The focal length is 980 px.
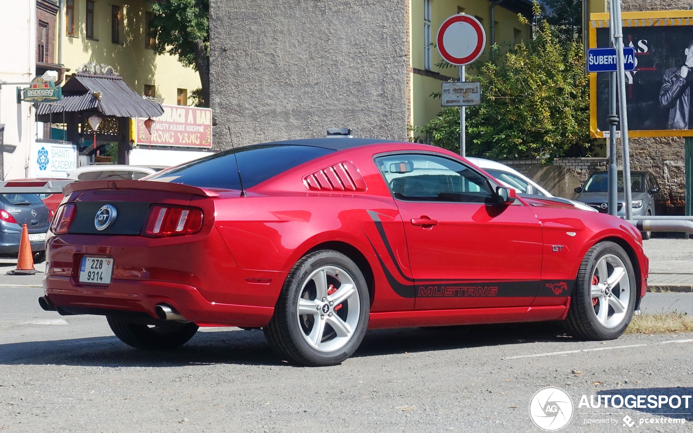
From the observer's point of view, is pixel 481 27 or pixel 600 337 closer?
pixel 600 337

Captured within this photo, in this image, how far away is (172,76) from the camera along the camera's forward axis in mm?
52406

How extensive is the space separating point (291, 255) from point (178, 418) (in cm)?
148

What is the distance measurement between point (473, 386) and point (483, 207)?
179 cm

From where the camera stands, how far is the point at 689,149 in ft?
92.7

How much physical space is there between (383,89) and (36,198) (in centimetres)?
1320

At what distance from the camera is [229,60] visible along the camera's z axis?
104ft

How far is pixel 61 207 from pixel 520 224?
3.15 metres

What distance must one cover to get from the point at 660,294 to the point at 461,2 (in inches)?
877

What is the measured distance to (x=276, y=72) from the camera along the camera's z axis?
30812mm

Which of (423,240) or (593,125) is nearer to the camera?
(423,240)

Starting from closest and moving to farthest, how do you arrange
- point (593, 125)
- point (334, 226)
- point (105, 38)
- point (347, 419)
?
1. point (347, 419)
2. point (334, 226)
3. point (593, 125)
4. point (105, 38)

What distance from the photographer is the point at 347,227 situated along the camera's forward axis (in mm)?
6035

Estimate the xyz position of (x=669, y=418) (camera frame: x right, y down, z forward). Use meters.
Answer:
(1.53, 0.96, 4.61)

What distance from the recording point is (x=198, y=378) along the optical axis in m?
5.57

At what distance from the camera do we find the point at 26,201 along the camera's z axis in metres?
17.9

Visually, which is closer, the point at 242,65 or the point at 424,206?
the point at 424,206

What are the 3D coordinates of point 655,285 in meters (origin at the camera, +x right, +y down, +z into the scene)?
(3.90, 0.87, 12.34)

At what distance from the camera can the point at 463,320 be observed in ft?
22.1

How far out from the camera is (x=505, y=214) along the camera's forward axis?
6.91 metres

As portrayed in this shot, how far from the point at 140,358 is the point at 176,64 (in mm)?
47782

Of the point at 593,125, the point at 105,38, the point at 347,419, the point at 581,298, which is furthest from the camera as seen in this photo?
the point at 105,38

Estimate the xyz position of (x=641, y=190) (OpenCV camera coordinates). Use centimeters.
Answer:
(761, -67, 2516)
